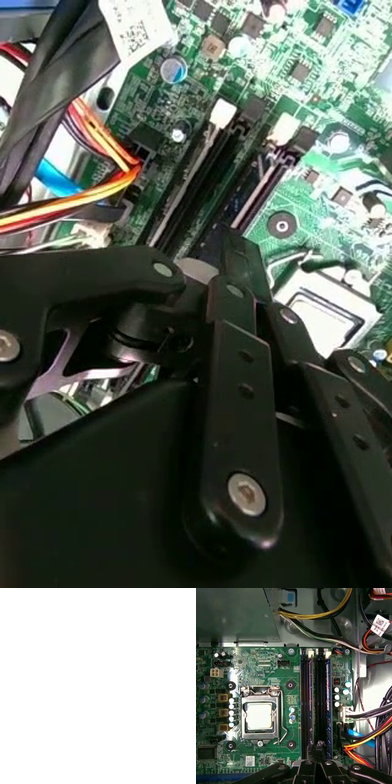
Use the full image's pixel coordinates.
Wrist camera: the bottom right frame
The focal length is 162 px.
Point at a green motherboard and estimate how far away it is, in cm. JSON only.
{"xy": [285, 669], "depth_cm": 20.8}
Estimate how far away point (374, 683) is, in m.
0.230
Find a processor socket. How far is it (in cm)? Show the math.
Pixel: (259, 716)
Opposite edges: (261, 686), (262, 740)
Size in pixels = sqrt((262 - 261)**2 + (740 - 686)**2) = 54 px
Real size ~ 6.7 cm
Distance = focal length * real size / size in pixels = 162 * 6.7 / 54 = 20.1 cm
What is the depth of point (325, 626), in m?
0.223
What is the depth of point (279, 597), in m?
0.192
